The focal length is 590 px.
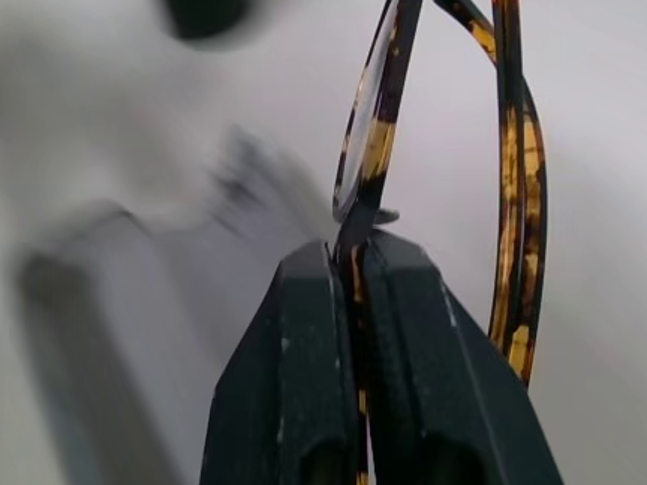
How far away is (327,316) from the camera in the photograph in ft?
0.229

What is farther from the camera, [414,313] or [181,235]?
[181,235]

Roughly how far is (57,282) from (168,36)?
177 mm

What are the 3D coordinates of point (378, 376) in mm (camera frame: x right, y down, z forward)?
(6, 15, 68)

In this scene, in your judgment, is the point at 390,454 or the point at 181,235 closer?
the point at 390,454

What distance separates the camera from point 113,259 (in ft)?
0.841

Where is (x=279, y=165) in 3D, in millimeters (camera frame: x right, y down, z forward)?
(-21, -36, 277)

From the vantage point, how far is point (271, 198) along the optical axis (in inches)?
10.48

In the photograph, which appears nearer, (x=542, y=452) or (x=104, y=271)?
(x=542, y=452)

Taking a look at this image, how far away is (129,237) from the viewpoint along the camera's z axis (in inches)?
10.34

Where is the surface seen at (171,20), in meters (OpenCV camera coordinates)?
(-0.090, -0.132, 0.340)

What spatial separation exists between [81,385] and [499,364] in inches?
7.77

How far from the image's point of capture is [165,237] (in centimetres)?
26.1

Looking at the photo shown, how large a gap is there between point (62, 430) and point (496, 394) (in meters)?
0.196

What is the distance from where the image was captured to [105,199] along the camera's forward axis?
0.906 ft

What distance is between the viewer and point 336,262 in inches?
3.44

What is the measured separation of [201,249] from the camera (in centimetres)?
25.5

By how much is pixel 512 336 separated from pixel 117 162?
0.238 metres

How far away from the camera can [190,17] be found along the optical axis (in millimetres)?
334

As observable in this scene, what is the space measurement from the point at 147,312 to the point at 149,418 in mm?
45

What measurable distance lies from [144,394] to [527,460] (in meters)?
0.186
